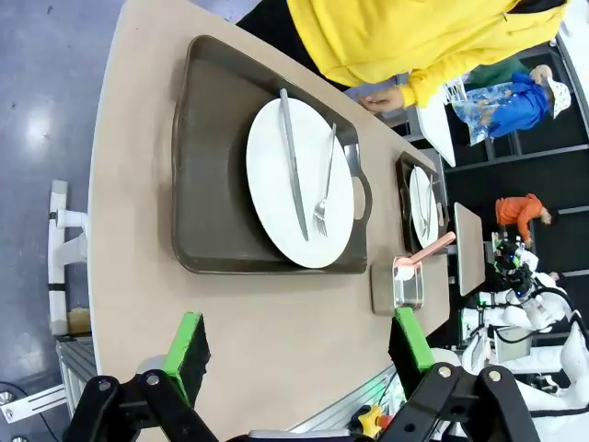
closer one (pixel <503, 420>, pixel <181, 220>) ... Pixel <503, 420>
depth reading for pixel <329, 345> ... 51.8 cm
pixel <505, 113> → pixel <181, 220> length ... 178.9 cm
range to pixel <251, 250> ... 41.3 cm
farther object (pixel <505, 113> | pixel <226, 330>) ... Pixel <505, 113>
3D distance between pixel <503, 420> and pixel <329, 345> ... 46.8 cm
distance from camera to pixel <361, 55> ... 64.5 cm
